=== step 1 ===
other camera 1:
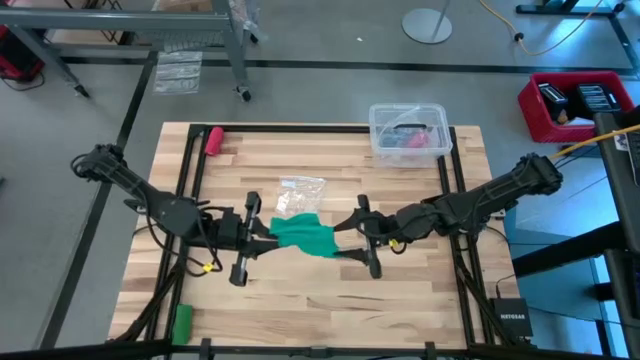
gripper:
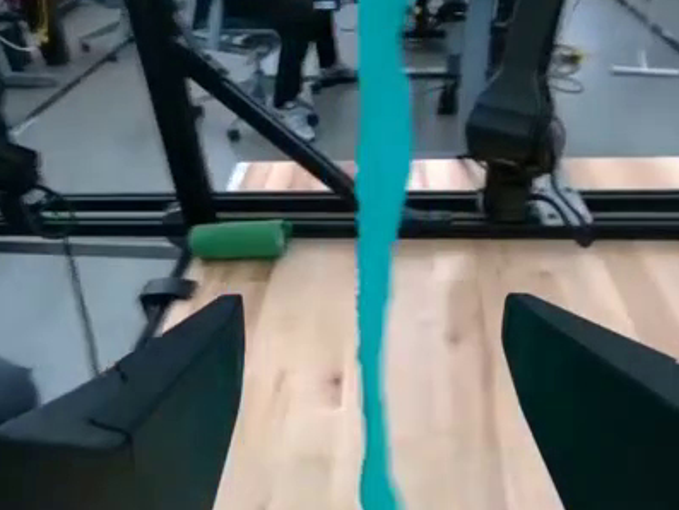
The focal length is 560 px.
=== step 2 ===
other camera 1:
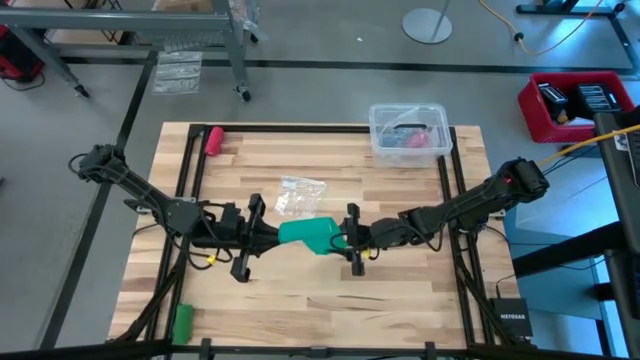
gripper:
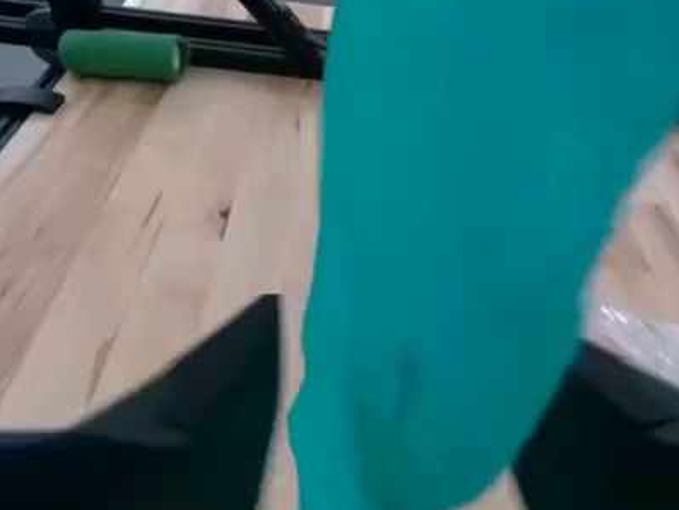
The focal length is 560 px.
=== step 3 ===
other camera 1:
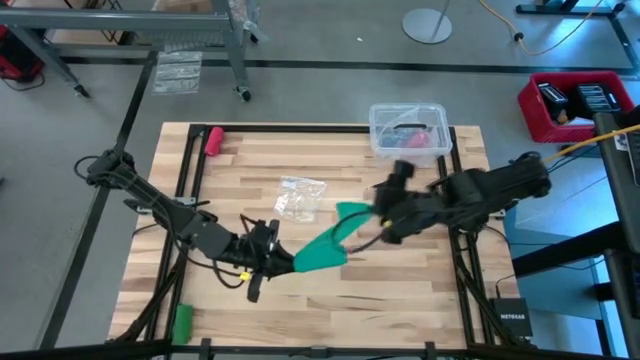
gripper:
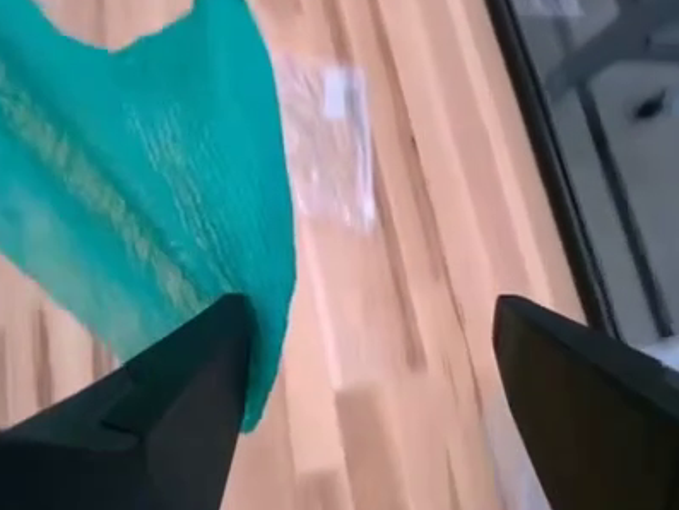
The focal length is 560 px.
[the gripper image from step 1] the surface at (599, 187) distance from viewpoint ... 0.7 metres.
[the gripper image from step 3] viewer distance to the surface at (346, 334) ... 0.4 metres.
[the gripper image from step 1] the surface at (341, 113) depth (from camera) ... 2.9 metres.
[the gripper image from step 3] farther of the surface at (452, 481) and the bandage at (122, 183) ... The surface at (452, 481).
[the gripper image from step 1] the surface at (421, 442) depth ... 0.4 metres.
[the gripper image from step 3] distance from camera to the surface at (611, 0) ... 2.0 metres.
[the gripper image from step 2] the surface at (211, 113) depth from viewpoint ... 0.5 metres.
